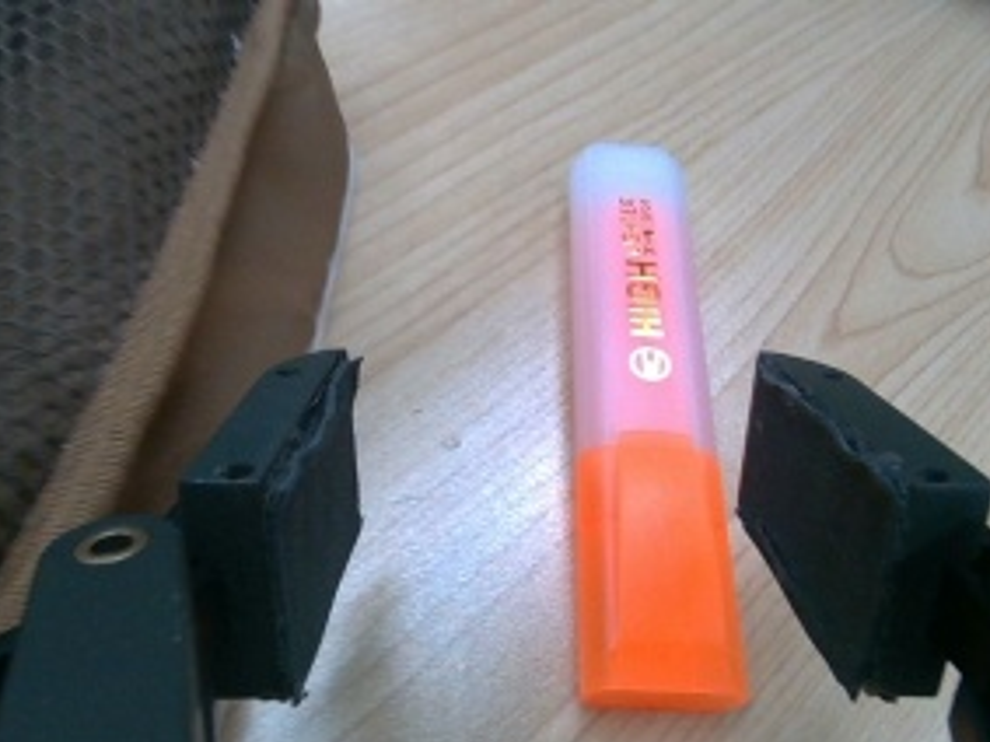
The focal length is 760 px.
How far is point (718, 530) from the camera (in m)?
0.119
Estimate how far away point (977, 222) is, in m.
0.183
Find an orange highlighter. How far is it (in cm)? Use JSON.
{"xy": [659, 642], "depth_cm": 10.9}
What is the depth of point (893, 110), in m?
0.207
